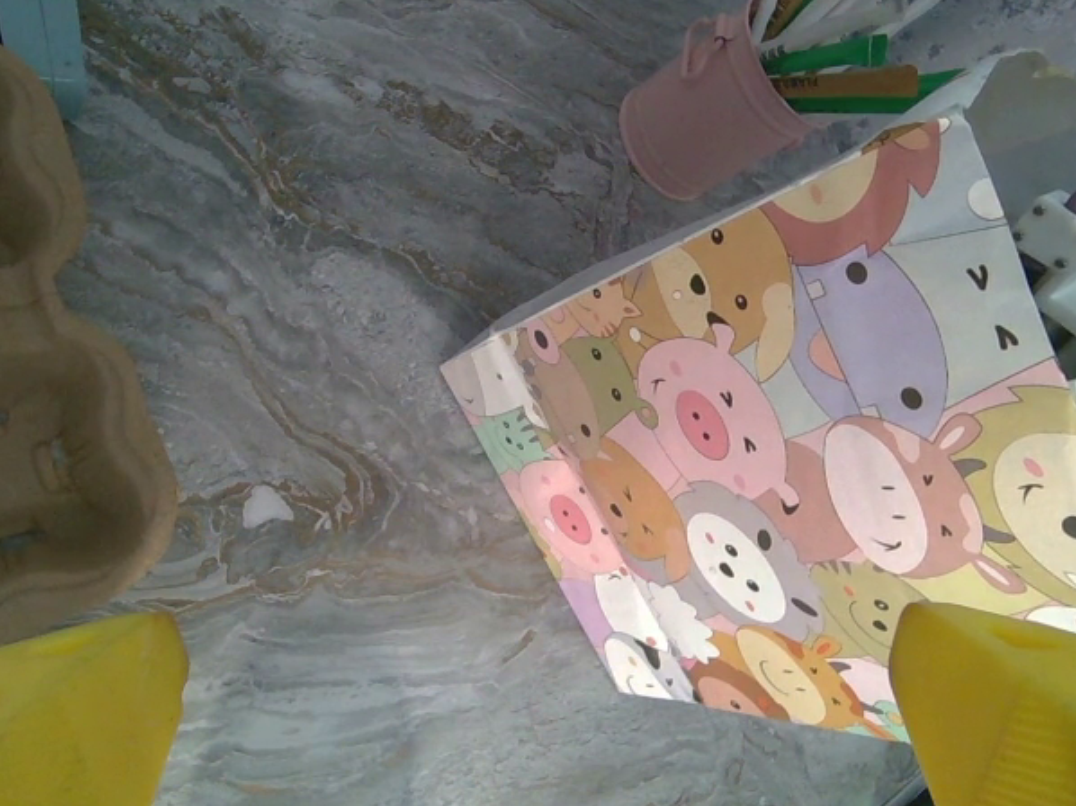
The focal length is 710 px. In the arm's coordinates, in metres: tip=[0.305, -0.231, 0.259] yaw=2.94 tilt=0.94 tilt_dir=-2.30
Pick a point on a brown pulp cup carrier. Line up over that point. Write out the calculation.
Brown pulp cup carrier: at (56, 479)
Going straight down, the gripper lands at: (190, 626)
Offset right in the picture ≈ -0.057 m
Offset up in the picture ≈ 0.052 m
Picture right, in the arm's axes = (cos(yaw), sin(yaw)) = (cos(2.94), sin(2.94)) = (-0.980, 0.200)
Picture up, in the arm's axes = (-sin(yaw), cos(yaw)) = (-0.200, -0.980)
Move = offset right × picture right + offset up × picture up = -0.057 × (-0.980, 0.200) + 0.052 × (-0.200, -0.980) = (0.045, -0.062) m
Target = tip + move = (0.305, -0.231) + (0.045, -0.062) = (0.350, -0.293) m
Length of the move = √(0.045² + (-0.062)²) = 0.077 m
Lined up before the move (within 0.02 m)? 0.077 ≥ 0.02, so no
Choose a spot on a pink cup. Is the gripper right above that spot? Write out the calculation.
Pink cup: at (708, 116)
Going straight down, the gripper lands at: (190, 626)
Offset right in the picture ≈ 0.249 m
Offset up in the picture ≈ 0.309 m
Picture right, in the arm's axes = (cos(yaw), sin(yaw)) = (cos(2.94), sin(2.94)) = (-0.980, 0.200)
Picture up, in the arm's axes = (-sin(yaw), cos(yaw)) = (-0.200, -0.980)
Move = offset right × picture right + offset up × picture up = 0.249 × (-0.980, 0.200) + 0.309 × (-0.200, -0.980) = (-0.306, -0.253) m
Target = tip + move = (0.305, -0.231) + (-0.306, -0.253) = (-0.001, -0.484) m
Length of the move = √((-0.306)² + (-0.253)²) = 0.397 m
Lined up (within 0.02 m)? 0.397 ≥ 0.02, so no
